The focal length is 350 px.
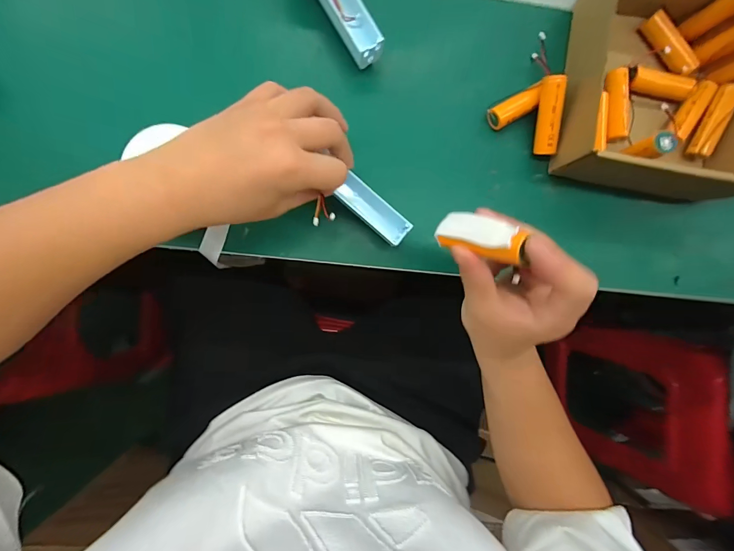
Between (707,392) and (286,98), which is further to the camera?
(707,392)

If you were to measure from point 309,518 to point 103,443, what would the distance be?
799 millimetres

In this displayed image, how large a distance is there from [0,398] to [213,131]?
67.7 cm

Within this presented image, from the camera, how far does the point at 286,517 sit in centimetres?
28.5

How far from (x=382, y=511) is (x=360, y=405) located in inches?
5.16

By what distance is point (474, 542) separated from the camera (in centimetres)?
27.3

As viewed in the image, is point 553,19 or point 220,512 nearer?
point 220,512

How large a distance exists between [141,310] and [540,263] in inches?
36.32

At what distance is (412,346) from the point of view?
531 mm

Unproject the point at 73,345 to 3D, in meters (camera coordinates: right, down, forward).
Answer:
(-0.597, 0.143, 0.711)

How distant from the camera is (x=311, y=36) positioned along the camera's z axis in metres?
0.368

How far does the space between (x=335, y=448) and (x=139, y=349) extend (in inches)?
28.33

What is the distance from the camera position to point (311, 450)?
36.2cm

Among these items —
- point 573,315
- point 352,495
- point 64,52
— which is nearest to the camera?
point 573,315

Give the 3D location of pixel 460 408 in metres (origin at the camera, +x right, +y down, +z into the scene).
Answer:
(0.131, 0.185, 0.485)

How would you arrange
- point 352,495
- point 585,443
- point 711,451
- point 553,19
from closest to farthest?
1. point 352,495
2. point 553,19
3. point 711,451
4. point 585,443

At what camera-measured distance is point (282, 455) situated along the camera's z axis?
334mm

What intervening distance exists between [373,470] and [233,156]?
32.1 centimetres

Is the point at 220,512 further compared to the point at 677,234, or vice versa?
the point at 677,234

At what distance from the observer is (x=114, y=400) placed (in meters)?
0.834

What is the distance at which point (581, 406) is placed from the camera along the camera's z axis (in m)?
1.321

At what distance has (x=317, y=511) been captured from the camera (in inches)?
11.83

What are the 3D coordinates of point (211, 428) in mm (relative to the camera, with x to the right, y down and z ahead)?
(-192, 189, 431)
